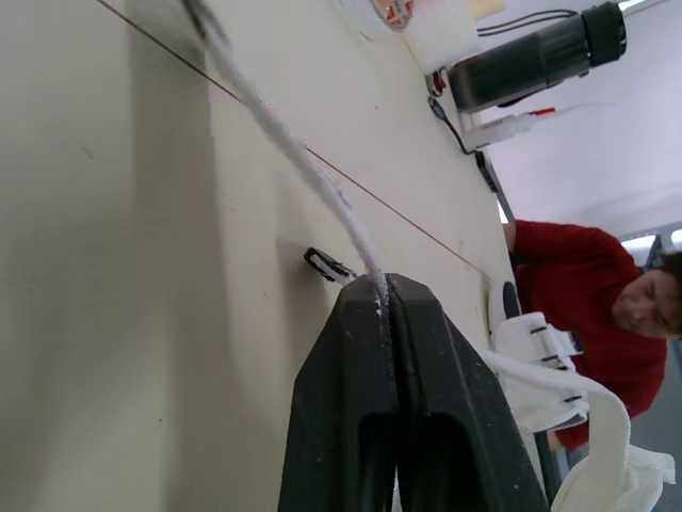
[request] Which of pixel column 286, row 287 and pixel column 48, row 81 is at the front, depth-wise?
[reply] pixel column 48, row 81
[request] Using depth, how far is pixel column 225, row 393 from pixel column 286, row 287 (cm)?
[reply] 4.1 cm
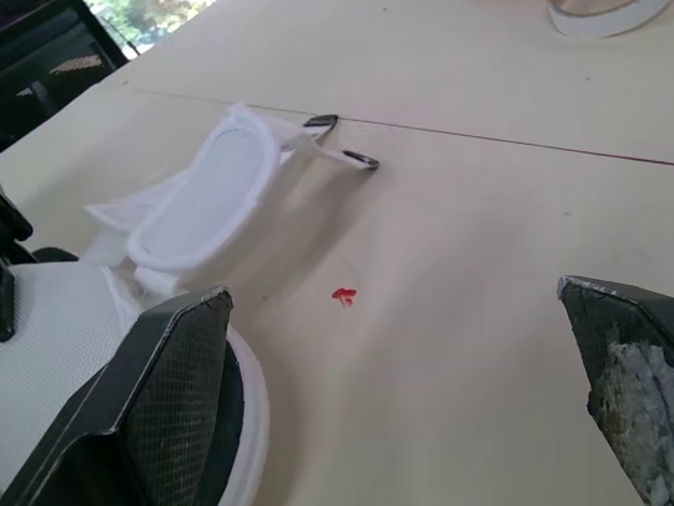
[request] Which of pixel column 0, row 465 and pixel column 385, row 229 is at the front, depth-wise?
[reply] pixel column 0, row 465
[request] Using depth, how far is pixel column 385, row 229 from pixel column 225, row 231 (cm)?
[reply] 9.1 cm
